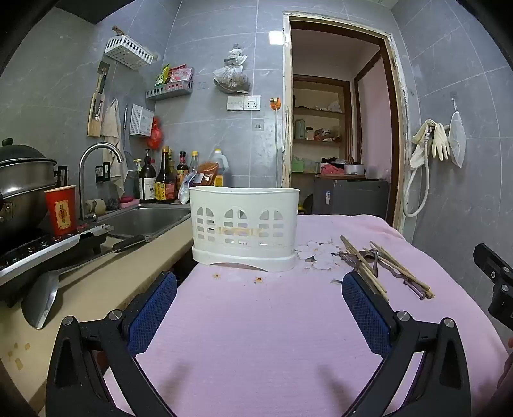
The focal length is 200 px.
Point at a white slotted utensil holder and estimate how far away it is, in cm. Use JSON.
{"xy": [244, 227], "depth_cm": 29.9}
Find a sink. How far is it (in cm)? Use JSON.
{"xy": [144, 220], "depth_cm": 75.9}
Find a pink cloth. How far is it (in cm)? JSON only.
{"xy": [256, 320], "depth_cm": 19.4}
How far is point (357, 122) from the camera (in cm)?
181.1
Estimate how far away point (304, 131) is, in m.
2.092
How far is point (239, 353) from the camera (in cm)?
14.8
